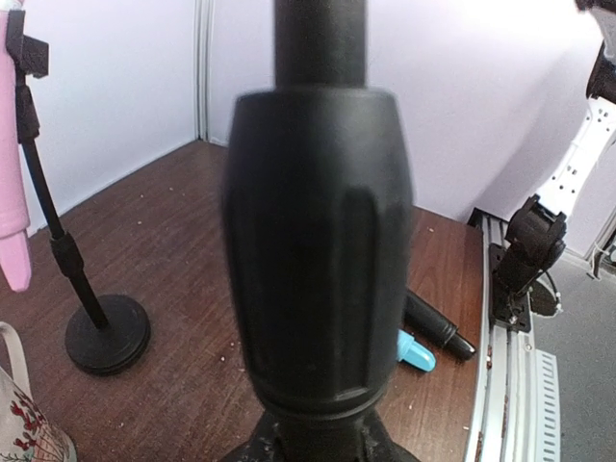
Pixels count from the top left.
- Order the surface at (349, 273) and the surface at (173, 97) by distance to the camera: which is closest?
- The surface at (349, 273).
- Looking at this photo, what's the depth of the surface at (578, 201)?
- Approximately 517 mm.
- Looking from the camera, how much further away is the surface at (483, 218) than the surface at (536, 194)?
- Approximately 243 mm.
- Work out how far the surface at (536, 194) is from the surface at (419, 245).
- Approximately 212 mm.
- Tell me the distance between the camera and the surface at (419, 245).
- Approximately 523 mm.
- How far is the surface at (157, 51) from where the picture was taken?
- Approximately 569 mm.
